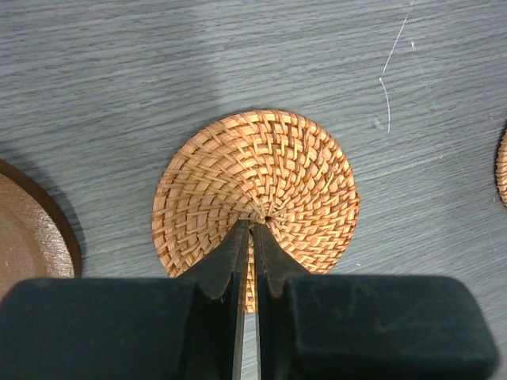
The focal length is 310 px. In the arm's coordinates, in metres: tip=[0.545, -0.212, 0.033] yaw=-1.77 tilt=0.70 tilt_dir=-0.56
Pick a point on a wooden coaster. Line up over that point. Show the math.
Wooden coaster: pixel (40, 245)
Spot straight below the gripper: (244, 220)
Error right in the picture ≈ -0.090 m
Error up in the picture ≈ -0.001 m
Picture right, in the arm's axes = (cos(yaw), sin(yaw)) = (cos(-1.77), sin(-1.77)) = (-0.198, -0.980)
Picture up, in the arm's axes = (-sin(yaw), cos(yaw)) = (0.980, -0.198)
Move = error right × picture right + error up × picture up = -0.090 × (-0.198, -0.980) + (-0.001) × (0.980, -0.198) = (0.017, 0.088) m
New position = tip + move = (0.545, -0.212) + (0.017, 0.088) = (0.562, -0.124) m
Distance to move = √(0.017² + 0.088²) = 0.090 m
Lined up before the move (within 0.02 m)? 0.090 ≥ 0.02, so no
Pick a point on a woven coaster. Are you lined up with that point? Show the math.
Woven coaster: pixel (268, 166)
Spot straight below the gripper: (244, 220)
Error right in the picture ≈ 0.008 m
Error up in the picture ≈ 0.029 m
Picture right, in the arm's axes = (cos(yaw), sin(yaw)) = (cos(-1.77), sin(-1.77)) = (-0.198, -0.980)
Picture up, in the arm's axes = (-sin(yaw), cos(yaw)) = (0.980, -0.198)
Move = error right × picture right + error up × picture up = 0.008 × (-0.198, -0.980) + 0.029 × (0.980, -0.198) = (0.027, -0.014) m
New position = tip + move = (0.545, -0.212) + (0.027, -0.014) = (0.572, -0.226) m
Distance to move = √(0.027² + (-0.014)²) = 0.030 m
Lined up (within 0.02 m)? 0.030 ≥ 0.02, so no
